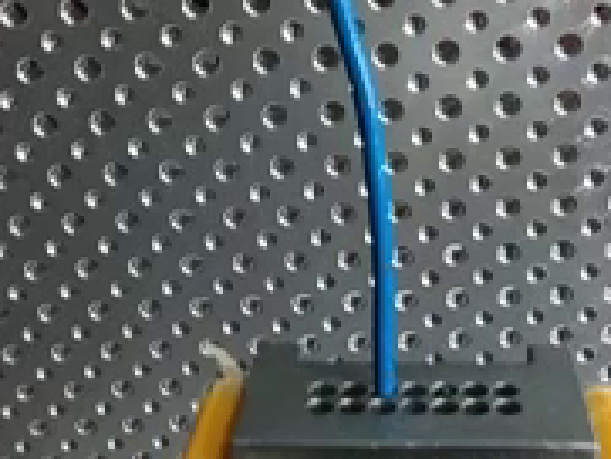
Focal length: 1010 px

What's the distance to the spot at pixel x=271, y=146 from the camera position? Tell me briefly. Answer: About 361 millimetres from the camera.
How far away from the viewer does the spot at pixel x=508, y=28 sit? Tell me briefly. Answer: About 328 millimetres.
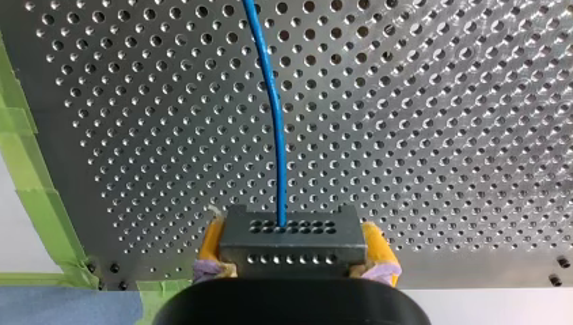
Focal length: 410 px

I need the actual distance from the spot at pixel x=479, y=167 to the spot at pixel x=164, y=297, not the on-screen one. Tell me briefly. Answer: Somewhere around 384 millimetres.
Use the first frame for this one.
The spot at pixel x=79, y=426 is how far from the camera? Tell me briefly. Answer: Approximately 445 millimetres.
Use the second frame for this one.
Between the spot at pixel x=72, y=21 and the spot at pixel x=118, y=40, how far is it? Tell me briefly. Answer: Best guess: 36 millimetres.
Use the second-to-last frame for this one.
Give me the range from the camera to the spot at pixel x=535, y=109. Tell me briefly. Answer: About 342 millimetres.
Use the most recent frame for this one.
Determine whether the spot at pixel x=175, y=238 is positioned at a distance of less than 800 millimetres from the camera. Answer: yes
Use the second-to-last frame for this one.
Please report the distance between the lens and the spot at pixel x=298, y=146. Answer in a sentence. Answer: I'd estimate 361 millimetres.
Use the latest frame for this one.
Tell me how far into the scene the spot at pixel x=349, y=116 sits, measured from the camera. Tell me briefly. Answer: Looks like 357 millimetres.
